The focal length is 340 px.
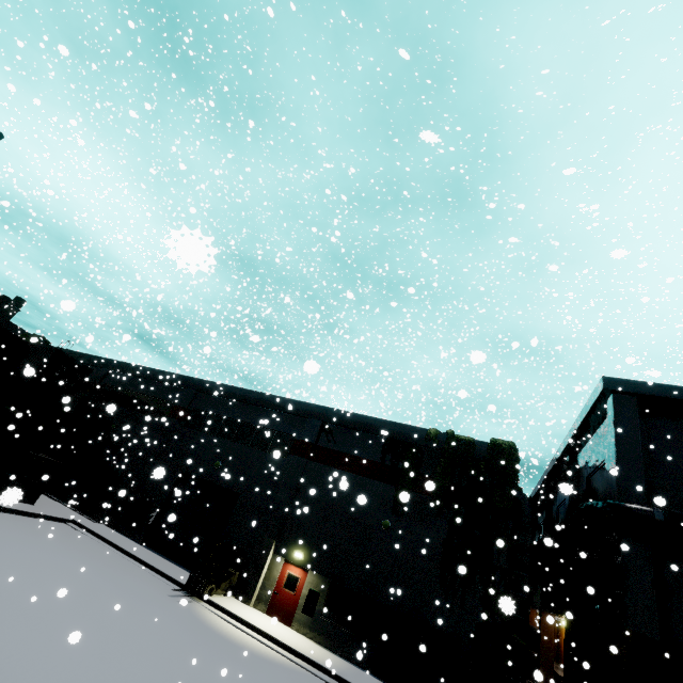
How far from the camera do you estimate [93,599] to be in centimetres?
1162

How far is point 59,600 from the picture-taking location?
10617 mm

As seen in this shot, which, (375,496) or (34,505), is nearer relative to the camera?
(375,496)

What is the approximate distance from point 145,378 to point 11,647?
23.3m

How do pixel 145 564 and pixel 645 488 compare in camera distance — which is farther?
pixel 145 564

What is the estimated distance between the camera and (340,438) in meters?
20.8

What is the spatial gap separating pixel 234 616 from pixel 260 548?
354 centimetres

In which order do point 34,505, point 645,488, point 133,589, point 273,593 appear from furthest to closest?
1. point 34,505
2. point 273,593
3. point 645,488
4. point 133,589

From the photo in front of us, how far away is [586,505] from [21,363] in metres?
31.3

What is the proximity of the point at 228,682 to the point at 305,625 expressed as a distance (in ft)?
23.5

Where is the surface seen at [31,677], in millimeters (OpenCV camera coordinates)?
(-6372, 6899, 7020)

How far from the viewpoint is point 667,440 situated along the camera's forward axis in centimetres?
1623

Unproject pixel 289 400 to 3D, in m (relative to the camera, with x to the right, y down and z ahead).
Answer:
(-3.51, 4.02, 23.16)

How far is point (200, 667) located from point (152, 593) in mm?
5762

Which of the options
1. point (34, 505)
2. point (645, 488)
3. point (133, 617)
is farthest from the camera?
point (34, 505)

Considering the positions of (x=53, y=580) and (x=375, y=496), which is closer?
(x=53, y=580)

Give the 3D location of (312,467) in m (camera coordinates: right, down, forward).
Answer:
(-1.74, 7.48, 20.20)

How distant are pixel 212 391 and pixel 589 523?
23762 millimetres

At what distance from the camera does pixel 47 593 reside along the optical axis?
1072 cm

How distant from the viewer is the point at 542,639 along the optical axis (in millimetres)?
27266

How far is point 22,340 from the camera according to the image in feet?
69.3

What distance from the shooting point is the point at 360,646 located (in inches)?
588

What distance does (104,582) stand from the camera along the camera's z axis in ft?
44.1
